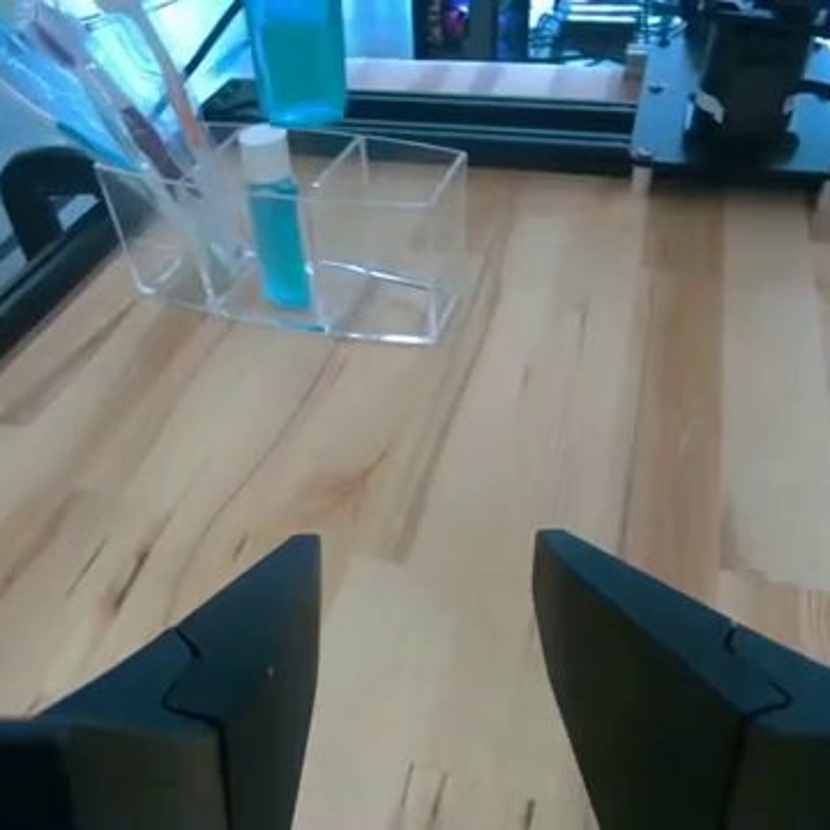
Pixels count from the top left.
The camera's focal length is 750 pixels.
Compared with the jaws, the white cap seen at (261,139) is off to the left.
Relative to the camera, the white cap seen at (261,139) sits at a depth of thirty-five centimetres.
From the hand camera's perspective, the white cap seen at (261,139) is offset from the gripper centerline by six centimetres up.
